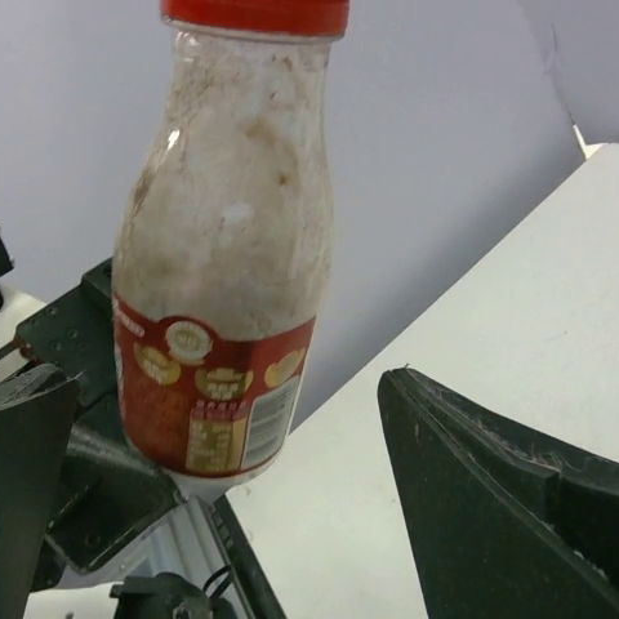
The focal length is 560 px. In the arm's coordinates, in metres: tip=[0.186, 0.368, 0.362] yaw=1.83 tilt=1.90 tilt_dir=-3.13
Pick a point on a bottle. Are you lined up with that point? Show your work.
Bottle: pixel (230, 258)
Going straight down, the gripper lands at: (225, 377)
Error right in the picture ≈ 0.022 m
Error up in the picture ≈ -0.005 m, ignoring height (the point only appears above the landing spot because of the viewpoint)
Picture right, in the arm's axes = (cos(yaw), sin(yaw)) = (cos(1.83), sin(1.83)) = (-0.256, 0.967)
Picture up, in the arm's axes = (-sin(yaw), cos(yaw)) = (-0.967, -0.256)
Move = error right · picture right + error up · picture up = 0.022 · (-0.256, 0.967) + (-0.005) · (-0.967, -0.256) = (-0.001, 0.023) m
Goal = tip + move = (0.186, 0.368) + (-0.001, 0.023) = (0.185, 0.391) m
Length of the move = √((-0.001)² + 0.023²) = 0.023 m
Lined up (within 0.02 m)? 0.023 ≥ 0.02, so no
